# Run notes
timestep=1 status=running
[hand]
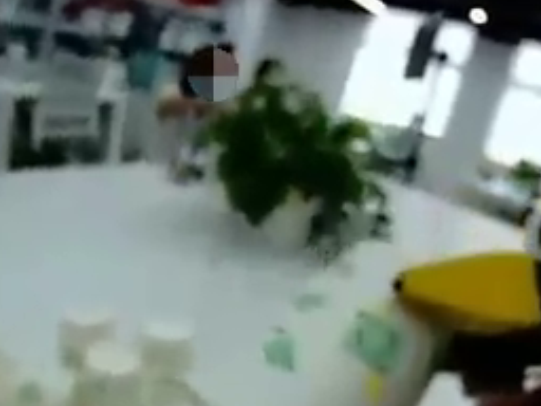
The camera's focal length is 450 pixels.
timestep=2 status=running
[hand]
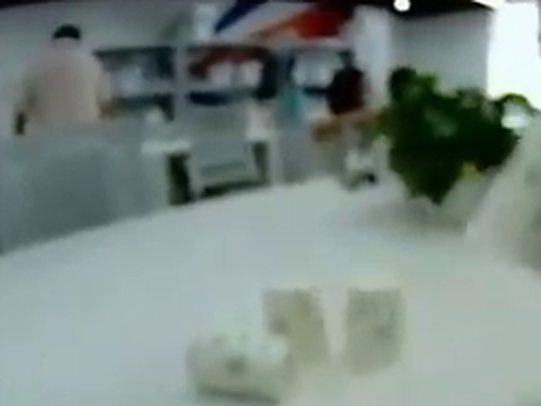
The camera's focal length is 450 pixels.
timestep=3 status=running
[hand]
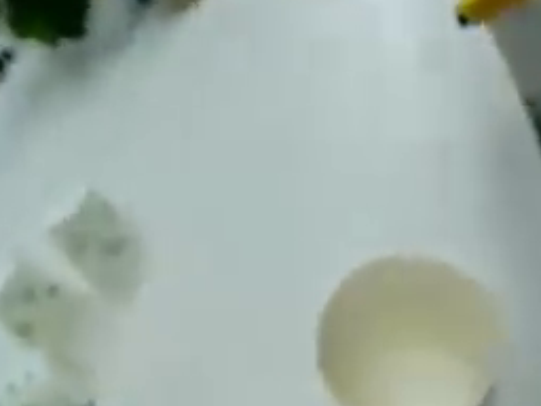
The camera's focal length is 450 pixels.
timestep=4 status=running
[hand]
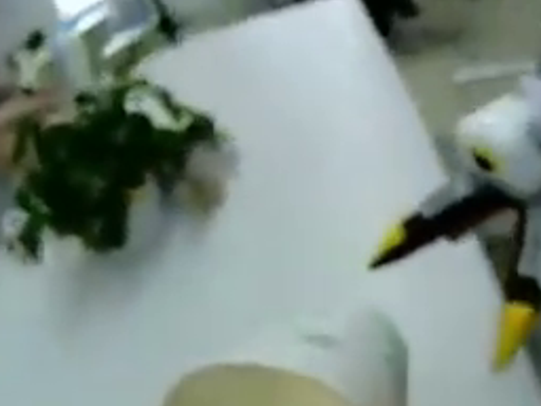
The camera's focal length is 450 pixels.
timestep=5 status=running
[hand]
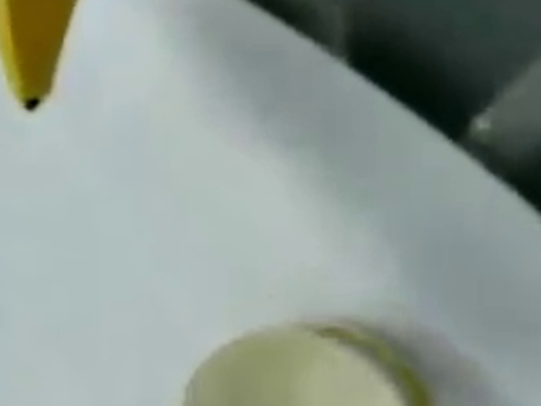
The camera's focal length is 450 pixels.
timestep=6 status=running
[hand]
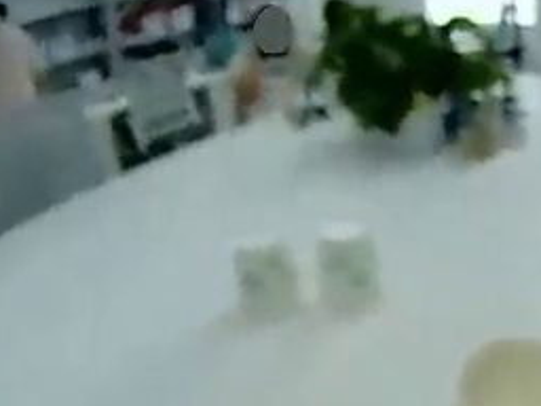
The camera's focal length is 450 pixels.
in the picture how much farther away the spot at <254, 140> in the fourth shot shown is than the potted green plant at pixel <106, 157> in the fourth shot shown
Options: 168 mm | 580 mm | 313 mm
313 mm
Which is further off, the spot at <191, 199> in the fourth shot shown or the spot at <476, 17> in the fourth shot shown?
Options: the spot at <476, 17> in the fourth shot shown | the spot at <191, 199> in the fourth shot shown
the spot at <476, 17> in the fourth shot shown
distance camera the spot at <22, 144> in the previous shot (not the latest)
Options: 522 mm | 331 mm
331 mm
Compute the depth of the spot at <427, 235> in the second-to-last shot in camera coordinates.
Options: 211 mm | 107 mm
211 mm
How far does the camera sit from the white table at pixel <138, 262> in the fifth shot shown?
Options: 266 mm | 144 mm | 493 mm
266 mm
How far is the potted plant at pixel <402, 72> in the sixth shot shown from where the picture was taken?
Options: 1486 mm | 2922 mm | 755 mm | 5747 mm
755 mm
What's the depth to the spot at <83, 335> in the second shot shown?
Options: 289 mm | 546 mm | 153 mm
546 mm
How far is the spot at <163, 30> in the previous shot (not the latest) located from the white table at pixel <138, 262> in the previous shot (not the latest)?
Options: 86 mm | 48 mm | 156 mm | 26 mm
156 mm
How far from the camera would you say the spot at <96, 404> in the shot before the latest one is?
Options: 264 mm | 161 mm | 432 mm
264 mm
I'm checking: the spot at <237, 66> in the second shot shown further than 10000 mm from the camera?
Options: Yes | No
No
